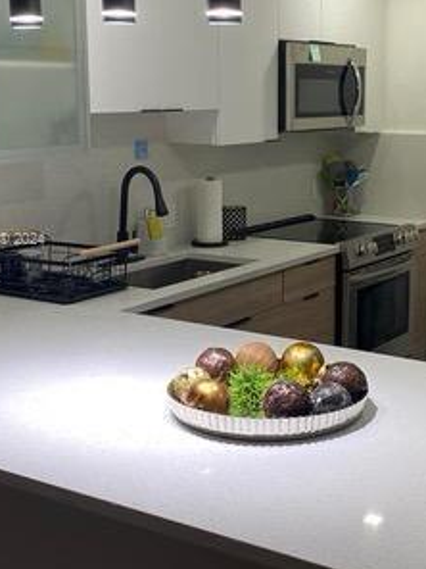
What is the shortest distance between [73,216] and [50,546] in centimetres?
165

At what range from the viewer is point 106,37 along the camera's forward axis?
315 cm

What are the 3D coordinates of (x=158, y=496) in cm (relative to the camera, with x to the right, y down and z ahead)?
(-9, 35, 158)

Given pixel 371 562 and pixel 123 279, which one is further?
pixel 123 279

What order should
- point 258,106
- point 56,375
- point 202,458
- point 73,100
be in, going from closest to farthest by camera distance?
point 202,458 → point 56,375 → point 73,100 → point 258,106

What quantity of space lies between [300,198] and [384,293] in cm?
81

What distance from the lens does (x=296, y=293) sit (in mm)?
3870

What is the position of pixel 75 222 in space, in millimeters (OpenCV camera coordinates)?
(-523, -241, 3617)

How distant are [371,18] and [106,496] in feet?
12.5

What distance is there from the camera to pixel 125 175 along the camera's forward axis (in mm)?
3727

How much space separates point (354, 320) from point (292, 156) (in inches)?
43.5

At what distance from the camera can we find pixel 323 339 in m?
4.10

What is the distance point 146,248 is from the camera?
12.7 feet

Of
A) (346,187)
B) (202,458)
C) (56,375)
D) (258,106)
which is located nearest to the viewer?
(202,458)

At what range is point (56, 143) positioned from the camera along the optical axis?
301 centimetres

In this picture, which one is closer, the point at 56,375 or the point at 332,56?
the point at 56,375

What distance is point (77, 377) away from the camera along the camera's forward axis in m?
2.26

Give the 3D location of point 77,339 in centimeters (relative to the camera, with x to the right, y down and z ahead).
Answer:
(-37, 15, 262)

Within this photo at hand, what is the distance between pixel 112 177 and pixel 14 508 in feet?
5.80

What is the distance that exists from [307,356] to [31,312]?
1.22m

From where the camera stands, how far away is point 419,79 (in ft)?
16.3

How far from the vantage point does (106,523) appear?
2.10 m

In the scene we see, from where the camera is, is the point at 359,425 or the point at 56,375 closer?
the point at 359,425
